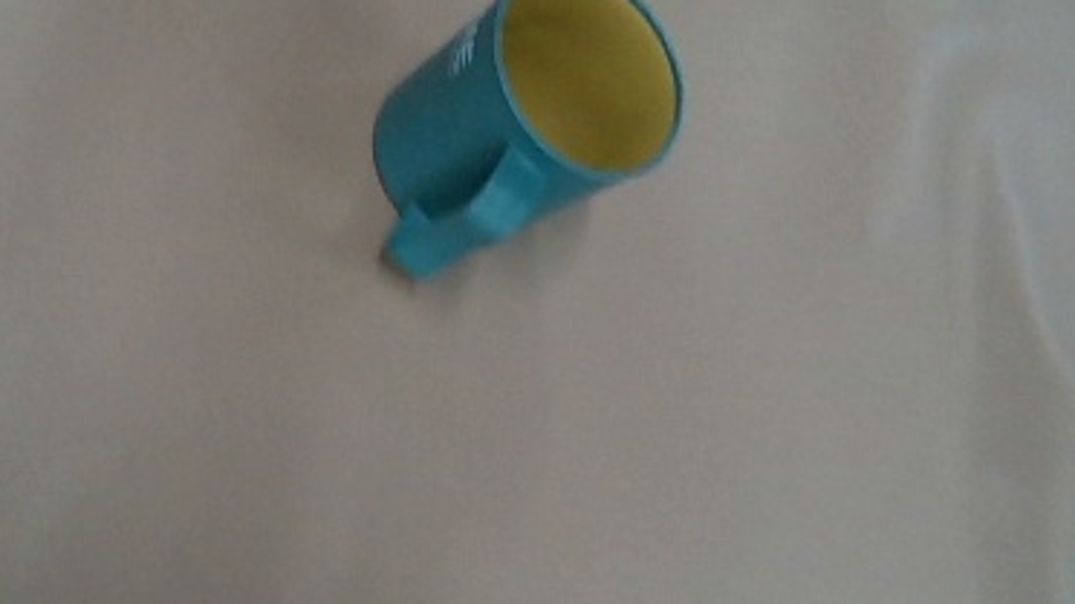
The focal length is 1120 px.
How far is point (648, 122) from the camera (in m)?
0.402
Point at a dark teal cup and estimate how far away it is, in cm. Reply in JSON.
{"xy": [515, 163], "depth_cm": 36.9}
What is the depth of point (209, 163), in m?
0.410
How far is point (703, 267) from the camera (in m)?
0.513
